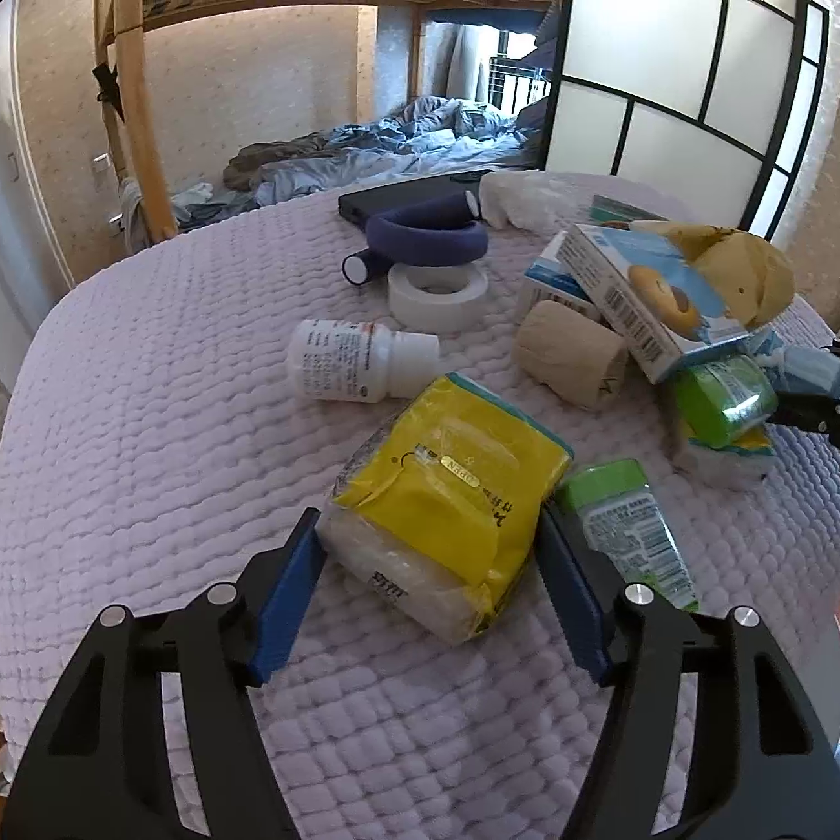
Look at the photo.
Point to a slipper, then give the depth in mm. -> I can't answer that: there isn't a slipper in the photo.
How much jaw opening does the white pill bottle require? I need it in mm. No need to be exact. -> 29 mm.
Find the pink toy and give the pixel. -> There isn't a pink toy in this view.
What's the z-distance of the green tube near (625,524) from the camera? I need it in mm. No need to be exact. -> 113 mm.
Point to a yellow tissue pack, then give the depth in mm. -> (451,492), 106 mm
